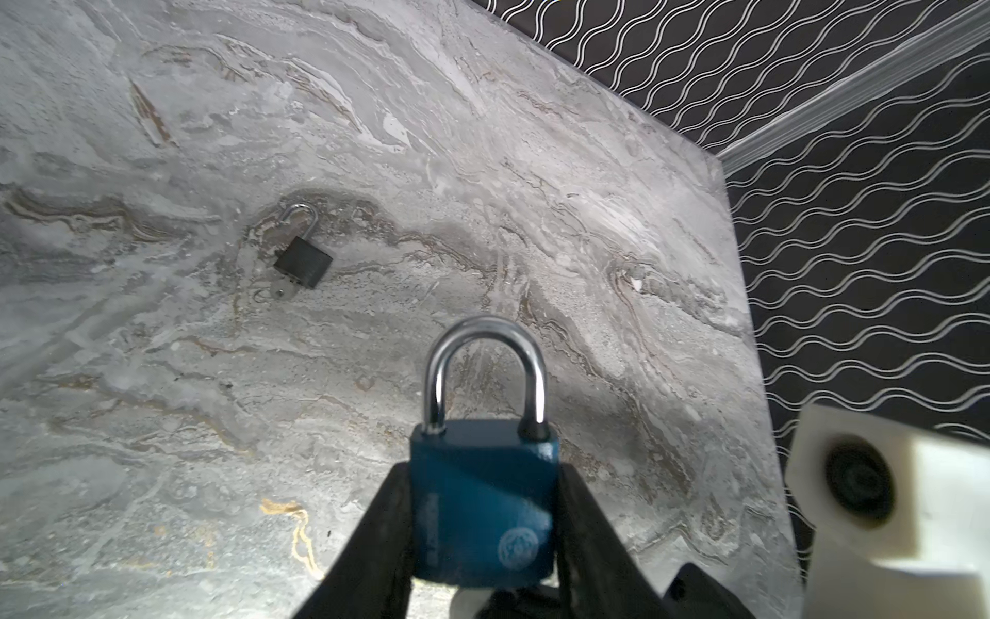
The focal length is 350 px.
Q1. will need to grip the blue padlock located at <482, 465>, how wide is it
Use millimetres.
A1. The physical width of the blue padlock located at <482, 465> comes out to 36 millimetres.

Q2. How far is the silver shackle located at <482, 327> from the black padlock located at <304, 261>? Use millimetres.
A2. The estimated distance from the black padlock located at <304, 261> to the silver shackle located at <482, 327> is 233 millimetres.

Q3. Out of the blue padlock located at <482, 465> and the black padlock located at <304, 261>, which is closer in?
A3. Out of the blue padlock located at <482, 465> and the black padlock located at <304, 261>, closest to the camera is the blue padlock.

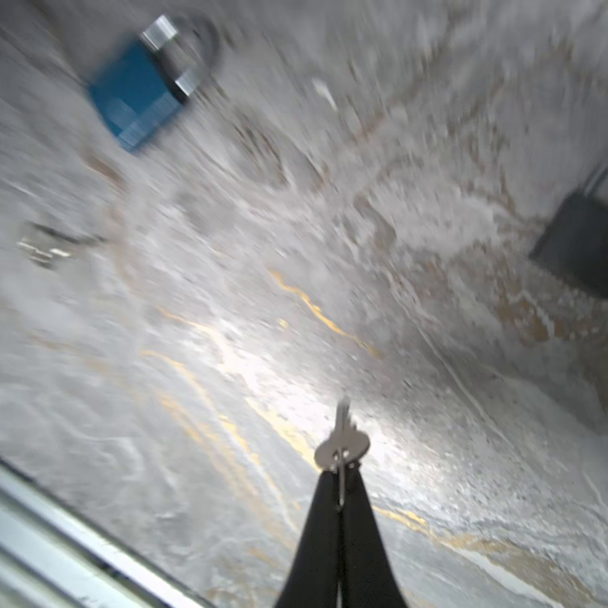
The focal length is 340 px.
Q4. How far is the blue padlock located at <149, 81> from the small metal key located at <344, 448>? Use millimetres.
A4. The estimated distance from the small metal key located at <344, 448> to the blue padlock located at <149, 81> is 166 millimetres.

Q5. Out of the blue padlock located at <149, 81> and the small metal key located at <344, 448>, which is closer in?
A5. Out of the blue padlock located at <149, 81> and the small metal key located at <344, 448>, closest to the camera is the small metal key.

